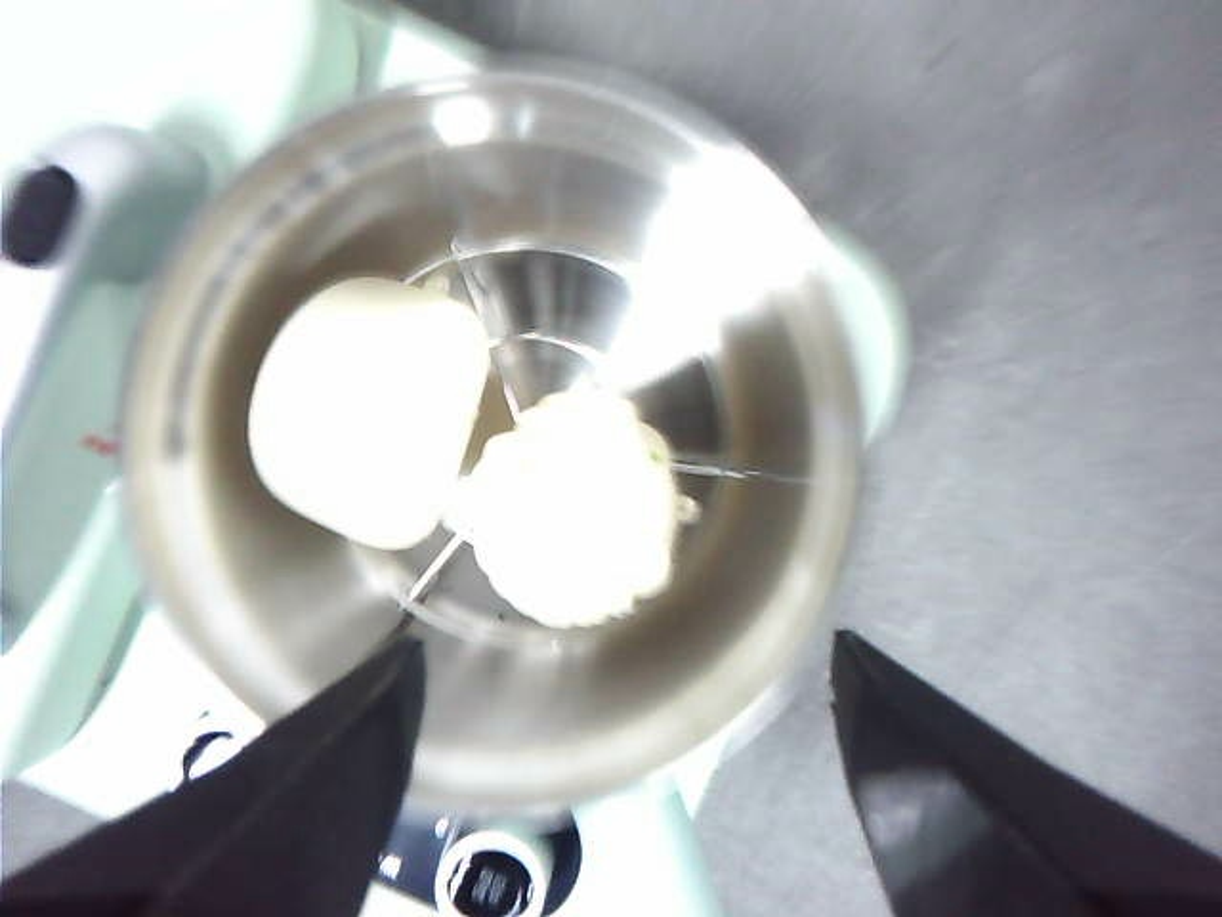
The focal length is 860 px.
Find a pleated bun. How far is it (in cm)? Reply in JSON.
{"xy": [568, 503], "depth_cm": 20.2}
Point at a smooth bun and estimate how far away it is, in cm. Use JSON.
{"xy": [365, 409], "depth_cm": 18.7}
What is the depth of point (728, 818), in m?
0.33
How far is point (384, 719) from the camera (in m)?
0.10
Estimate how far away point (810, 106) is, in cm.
30.6
